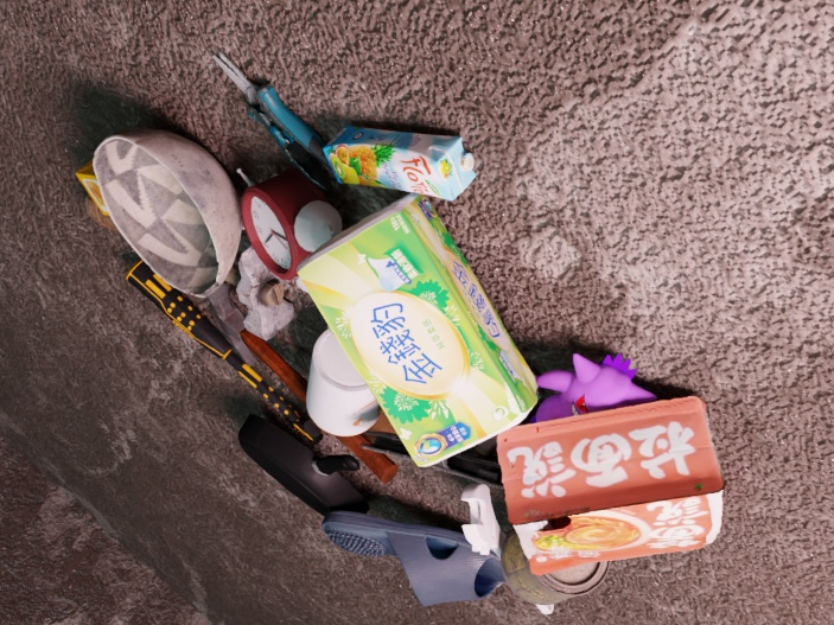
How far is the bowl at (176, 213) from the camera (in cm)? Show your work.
Endpoints: (106, 138), (225, 279)
Real size: about 18.2 cm
Size in pixels = sqrt((225 - 106)^2 + (279 - 138)^2) = 185 px
Focal length: about 1090 px
Depth = focal length * real size / size in pixels = 1090 * 18.2 / 185 = 107.2 cm
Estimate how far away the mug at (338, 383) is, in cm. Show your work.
Endpoints: (315, 342), (371, 429)
Real size: about 10.7 cm
Size in pixels = sqrt((371 - 315)^2 + (429 - 342)^2) = 103 px
Depth = focal length * real size / size in pixels = 1090 * 10.7 / 103 = 113.2 cm
